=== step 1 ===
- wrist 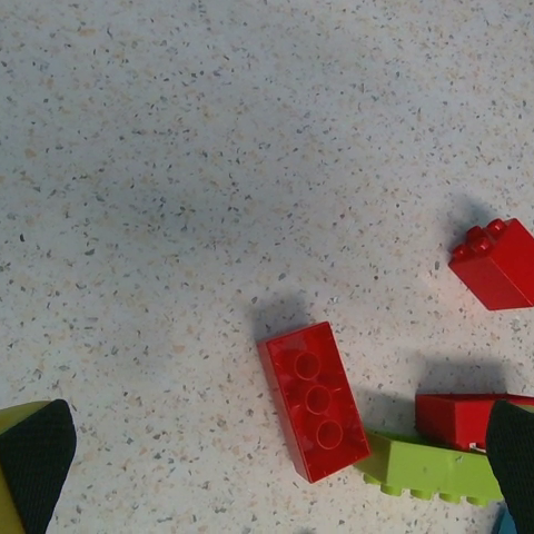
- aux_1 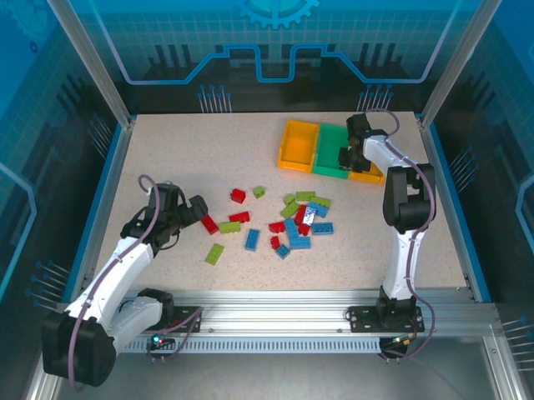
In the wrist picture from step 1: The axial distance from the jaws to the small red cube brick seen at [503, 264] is 5.4 inches.
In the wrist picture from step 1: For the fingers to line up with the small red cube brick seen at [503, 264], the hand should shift 4.6 inches to the right.
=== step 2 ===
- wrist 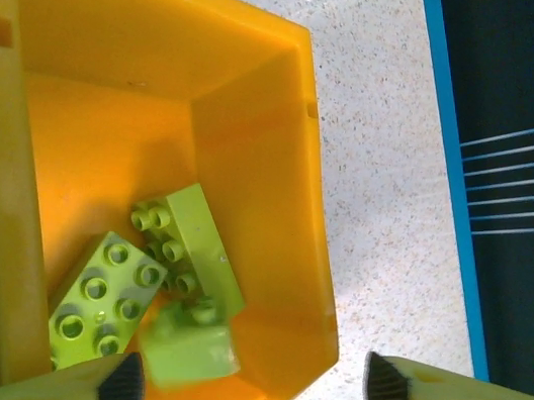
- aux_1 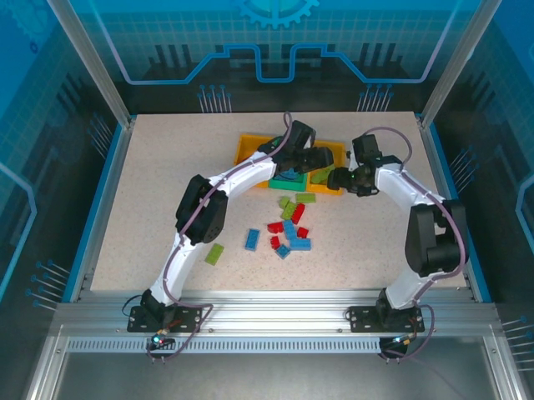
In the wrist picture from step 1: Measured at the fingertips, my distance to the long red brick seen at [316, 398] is 4.3 inches.
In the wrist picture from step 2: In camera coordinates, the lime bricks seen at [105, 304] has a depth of 6.0 inches.
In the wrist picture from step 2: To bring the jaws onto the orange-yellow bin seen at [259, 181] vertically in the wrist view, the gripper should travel 0.4 inches up.
